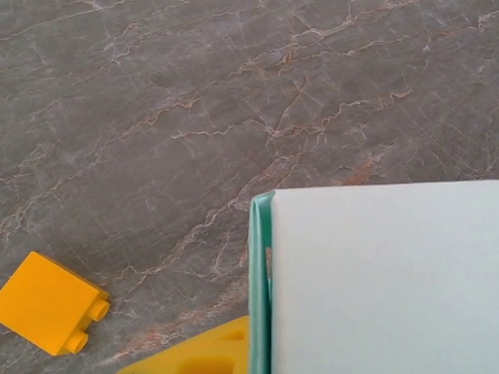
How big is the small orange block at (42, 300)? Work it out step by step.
Real size ≈ 4.1 cm
Opposite edges: (9, 280), (86, 328)
Size in pixels = √((86 − 9)² + (328 − 280)²) = 91 px
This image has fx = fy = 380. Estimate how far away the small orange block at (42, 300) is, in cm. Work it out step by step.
Depth = focal length × real size / size in pixels = 380 × 4.1 / 91 = 17.1 cm
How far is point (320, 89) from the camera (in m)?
0.237
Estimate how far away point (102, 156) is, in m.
0.211
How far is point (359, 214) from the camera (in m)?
0.056
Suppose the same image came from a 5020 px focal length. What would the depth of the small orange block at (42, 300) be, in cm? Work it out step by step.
Depth = focal length × real size / size in pixels = 5020 × 4.1 / 91 = 226.2 cm
